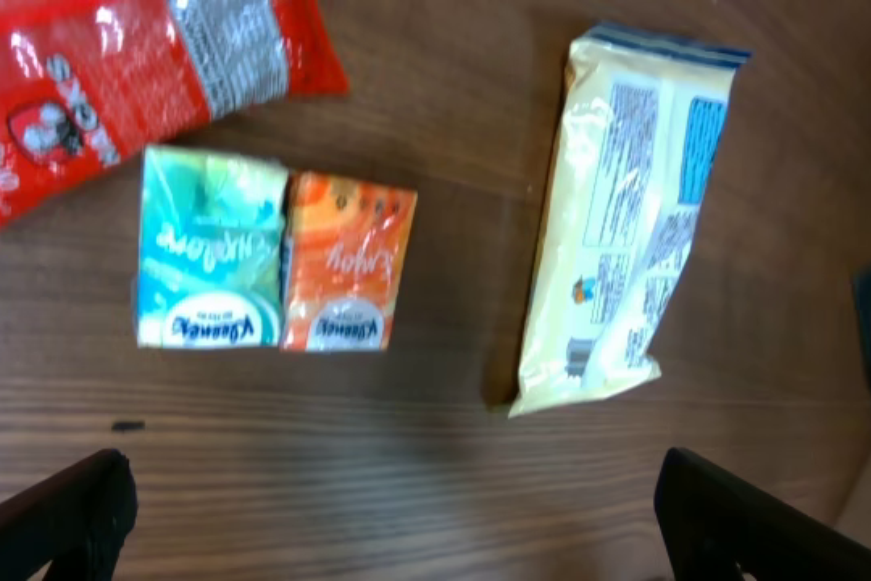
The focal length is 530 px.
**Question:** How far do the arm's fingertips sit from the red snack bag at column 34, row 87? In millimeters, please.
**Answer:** About 146 millimeters.

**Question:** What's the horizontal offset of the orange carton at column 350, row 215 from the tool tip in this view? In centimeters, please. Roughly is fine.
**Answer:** Just about 2 centimeters left.

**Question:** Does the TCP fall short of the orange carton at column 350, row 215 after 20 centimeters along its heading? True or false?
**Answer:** false

